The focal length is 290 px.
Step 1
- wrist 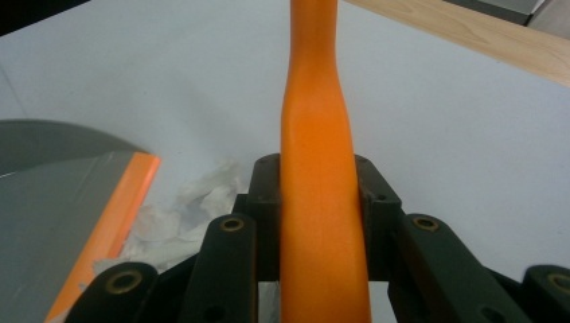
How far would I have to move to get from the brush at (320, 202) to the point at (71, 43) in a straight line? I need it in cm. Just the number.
33
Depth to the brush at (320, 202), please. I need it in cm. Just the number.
8
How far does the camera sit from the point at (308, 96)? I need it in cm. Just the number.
10
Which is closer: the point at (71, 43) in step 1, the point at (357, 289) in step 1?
point at (357, 289) in step 1
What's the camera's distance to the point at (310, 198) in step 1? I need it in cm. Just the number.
8
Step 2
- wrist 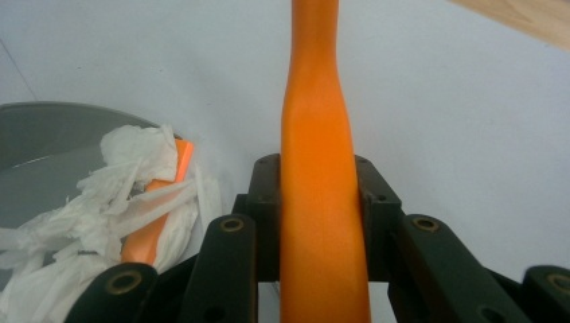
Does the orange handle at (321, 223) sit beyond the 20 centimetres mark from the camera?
No
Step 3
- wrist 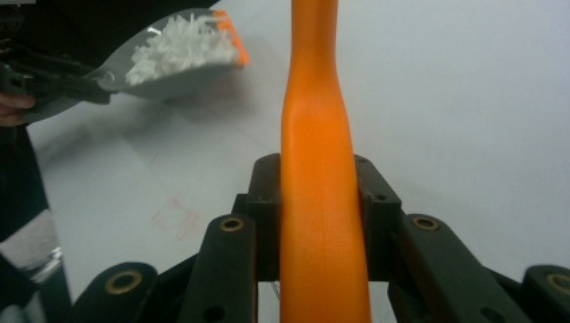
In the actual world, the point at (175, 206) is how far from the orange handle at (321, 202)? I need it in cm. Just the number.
21
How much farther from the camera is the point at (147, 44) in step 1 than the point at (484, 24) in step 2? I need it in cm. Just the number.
5
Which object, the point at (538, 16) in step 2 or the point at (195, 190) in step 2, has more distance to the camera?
point at (538, 16) in step 2
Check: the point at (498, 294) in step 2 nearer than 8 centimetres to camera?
Yes
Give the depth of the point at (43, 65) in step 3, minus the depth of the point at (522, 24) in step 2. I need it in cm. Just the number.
5
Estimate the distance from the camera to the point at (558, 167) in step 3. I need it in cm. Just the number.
18
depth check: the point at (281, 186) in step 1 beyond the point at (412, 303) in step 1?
Yes
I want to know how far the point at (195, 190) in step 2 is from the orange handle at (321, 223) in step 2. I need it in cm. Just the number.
11
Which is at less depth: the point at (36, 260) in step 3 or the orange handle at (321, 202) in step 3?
orange handle at (321, 202) in step 3
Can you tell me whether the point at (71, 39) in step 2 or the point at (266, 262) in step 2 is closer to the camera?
point at (266, 262) in step 2
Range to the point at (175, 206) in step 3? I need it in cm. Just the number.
26
